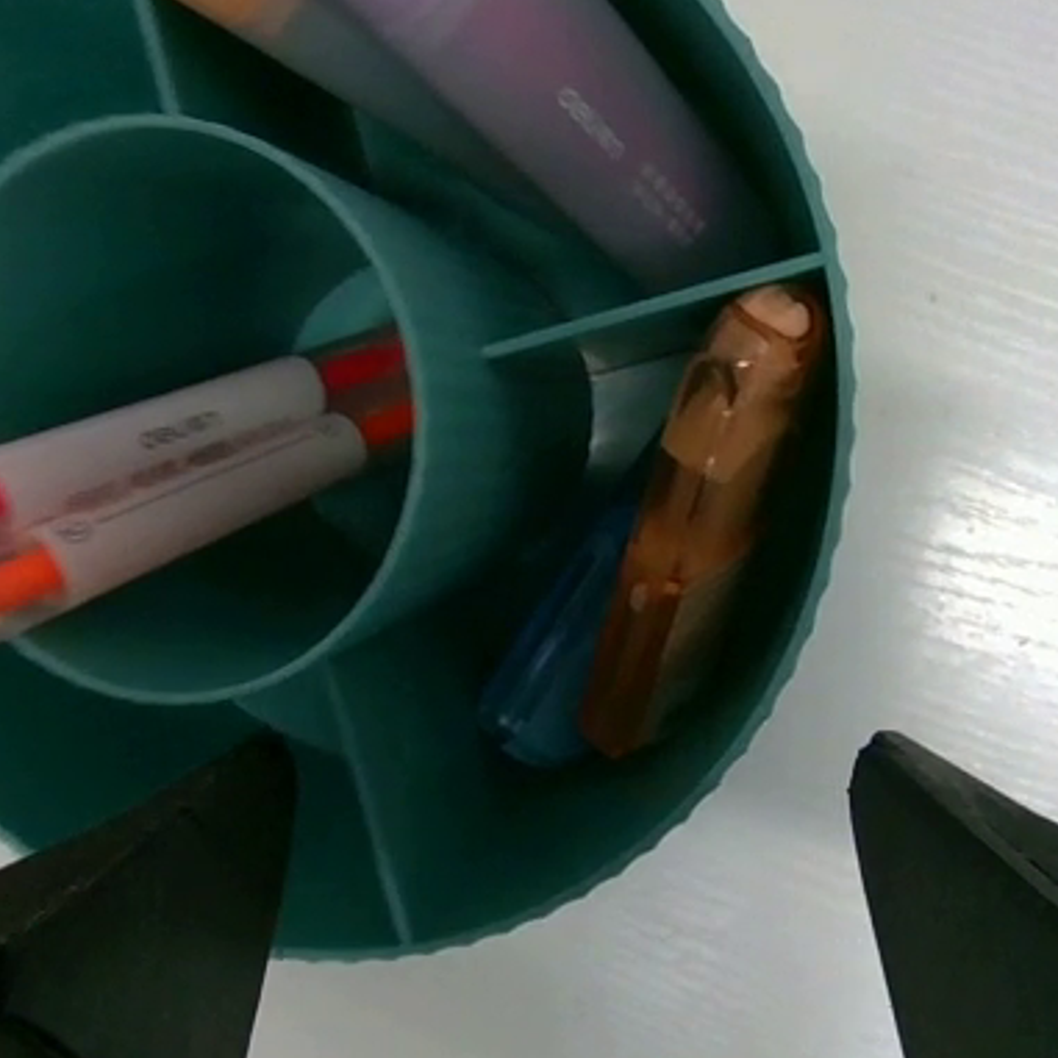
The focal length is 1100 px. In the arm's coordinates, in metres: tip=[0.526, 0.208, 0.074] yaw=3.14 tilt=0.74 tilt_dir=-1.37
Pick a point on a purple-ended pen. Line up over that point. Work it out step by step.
Purple-ended pen: pixel (481, 1)
Going straight down, the gripper lands at: (595, 721)
Offset right in the image ≈ -0.005 m
Offset up in the image ≈ 0.091 m
Image right, in the arm's axes = (cos(yaw), sin(yaw)) = (cos(3.14), sin(3.14)) = (-1.000, 0.002)
Image up, in the arm's axes = (-sin(yaw), cos(yaw)) = (-0.002, -1.000)
Move = offset right × image right + offset up × image up = -0.005 × (-1.000, 0.002) + 0.091 × (-0.002, -1.000) = (0.005, -0.091) m
Goal = tip + move = (0.526, 0.208) + (0.005, -0.091) = (0.531, 0.117) m
Distance to move = √(0.005² + (-0.091)²) = 0.091 m
Lined up to begin with (within 0.02 m)? 0.091 ≥ 0.02, so no
